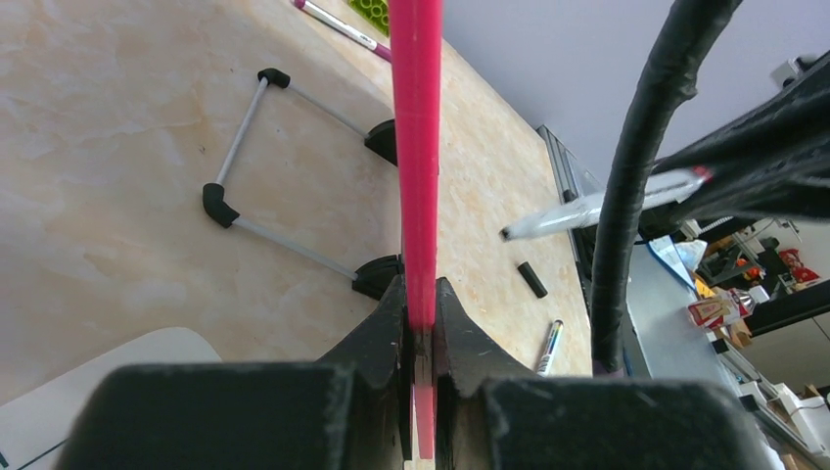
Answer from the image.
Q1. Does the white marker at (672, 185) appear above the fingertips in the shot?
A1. Yes.

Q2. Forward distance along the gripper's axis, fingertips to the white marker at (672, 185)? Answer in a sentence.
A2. Ignoring sideways offset, the white marker at (672, 185) is ahead of the fingertips along the tool axis by 3.4 cm.

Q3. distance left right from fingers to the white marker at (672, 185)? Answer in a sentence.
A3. I need to move sideways to line up with the white marker at (672, 185), and the move is 9.4 cm right.

